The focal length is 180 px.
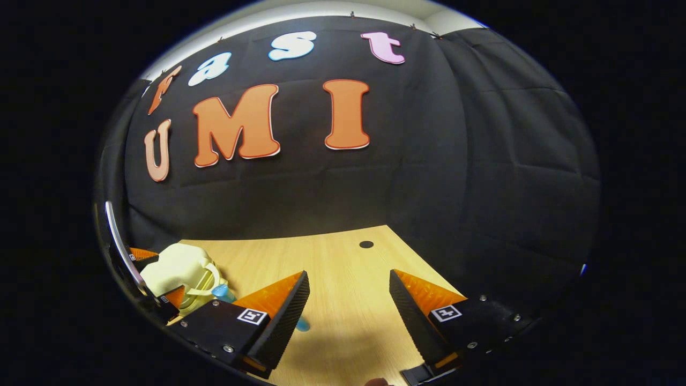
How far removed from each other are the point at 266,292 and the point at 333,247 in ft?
1.733

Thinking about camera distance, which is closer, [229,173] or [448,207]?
[229,173]

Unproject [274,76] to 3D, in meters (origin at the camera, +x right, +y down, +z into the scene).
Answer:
(-0.248, -0.494, 0.434)

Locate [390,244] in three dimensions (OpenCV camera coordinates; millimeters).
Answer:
(174, 194, 602)

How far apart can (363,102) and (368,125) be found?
10.5 centimetres

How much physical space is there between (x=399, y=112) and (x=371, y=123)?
137 millimetres

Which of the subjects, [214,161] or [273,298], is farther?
[214,161]

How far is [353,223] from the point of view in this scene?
73.4 centimetres

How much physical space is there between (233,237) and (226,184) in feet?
0.935

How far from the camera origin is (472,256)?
0.530 metres

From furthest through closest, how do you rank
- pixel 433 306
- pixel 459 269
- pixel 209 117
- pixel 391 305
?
pixel 459 269
pixel 209 117
pixel 391 305
pixel 433 306

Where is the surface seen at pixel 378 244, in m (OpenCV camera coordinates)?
(0.127, 0.195, 0.611)

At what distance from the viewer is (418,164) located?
26.84 inches

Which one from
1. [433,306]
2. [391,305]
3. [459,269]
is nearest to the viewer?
[433,306]

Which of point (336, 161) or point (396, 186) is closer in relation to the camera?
point (336, 161)

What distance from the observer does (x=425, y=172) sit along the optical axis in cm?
69.1

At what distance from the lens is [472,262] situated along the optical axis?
0.530 metres

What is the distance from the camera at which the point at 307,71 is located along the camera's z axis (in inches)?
17.78

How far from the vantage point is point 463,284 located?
55.9 centimetres

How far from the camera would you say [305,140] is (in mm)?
558

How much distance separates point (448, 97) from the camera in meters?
0.480

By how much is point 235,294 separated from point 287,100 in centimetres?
71.4

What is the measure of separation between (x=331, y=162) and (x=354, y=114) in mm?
218
